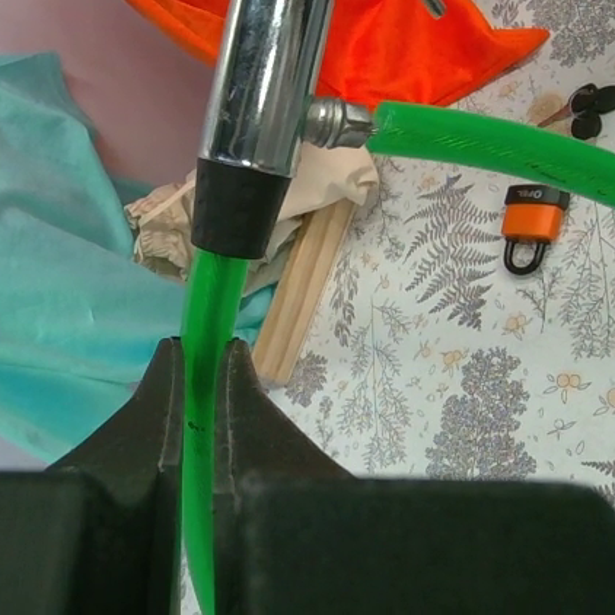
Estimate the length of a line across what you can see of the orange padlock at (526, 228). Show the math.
True span ≈ 4.1 cm
Endpoints: (503, 220), (556, 238)
Span in the image = √((556 - 503)² + (238 - 220)²) = 56 px
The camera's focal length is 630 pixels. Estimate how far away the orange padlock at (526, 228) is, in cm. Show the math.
Distance from the camera = focal length · true span / span in the image = 630 · 4.1 / 56 = 46.1 cm
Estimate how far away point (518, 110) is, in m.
0.560
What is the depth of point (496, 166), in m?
0.140
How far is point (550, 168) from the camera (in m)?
0.139
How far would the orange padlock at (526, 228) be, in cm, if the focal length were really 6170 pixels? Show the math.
Distance from the camera = focal length · true span / span in the image = 6170 · 4.1 / 56 = 451.7 cm
